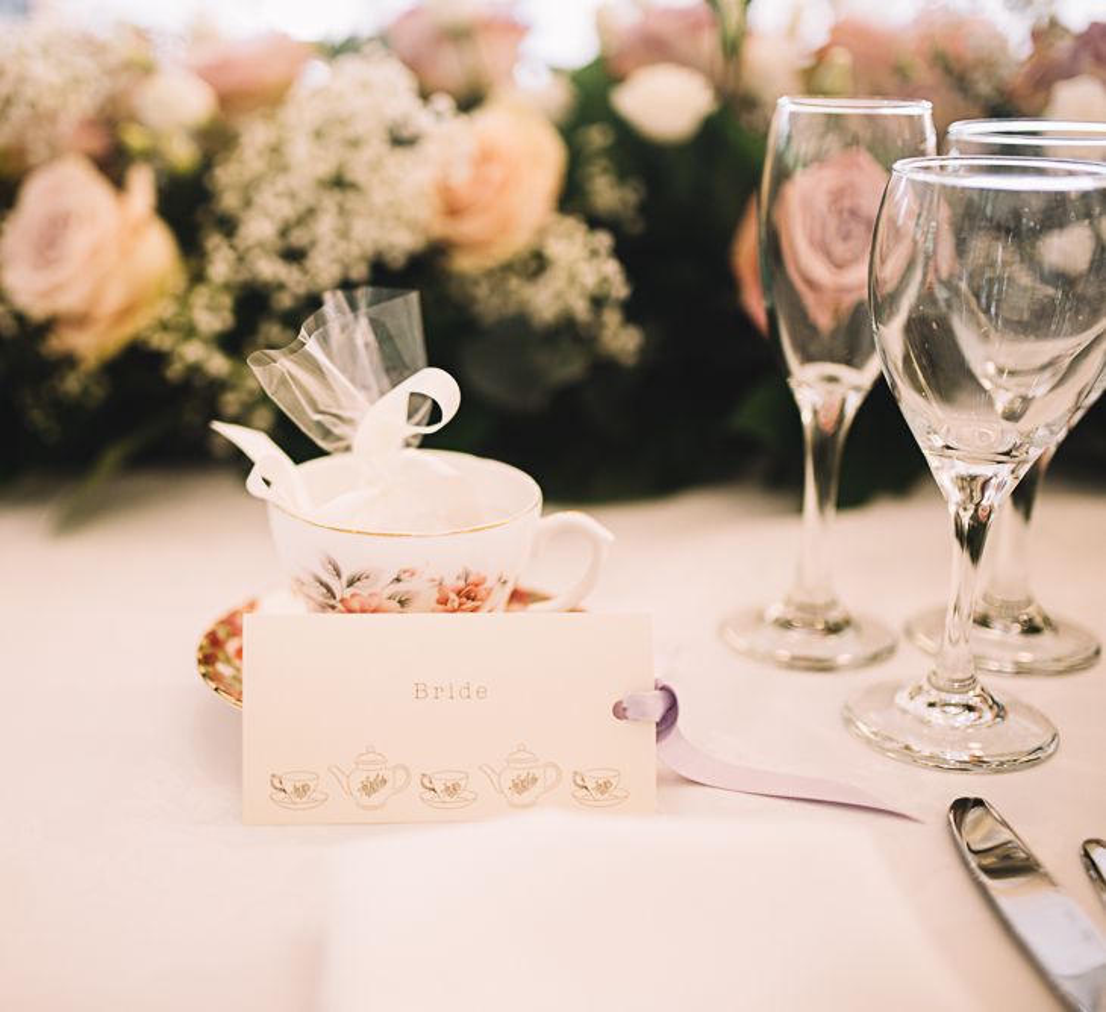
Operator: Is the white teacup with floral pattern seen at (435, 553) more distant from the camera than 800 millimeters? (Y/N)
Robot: N
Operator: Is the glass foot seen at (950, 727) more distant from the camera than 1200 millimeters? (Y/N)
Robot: N
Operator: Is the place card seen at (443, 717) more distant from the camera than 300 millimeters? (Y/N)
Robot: Y
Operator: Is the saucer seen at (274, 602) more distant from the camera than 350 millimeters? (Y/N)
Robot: Y
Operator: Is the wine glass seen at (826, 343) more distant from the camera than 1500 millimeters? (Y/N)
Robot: N
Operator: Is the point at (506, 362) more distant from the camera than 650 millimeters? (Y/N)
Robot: Y
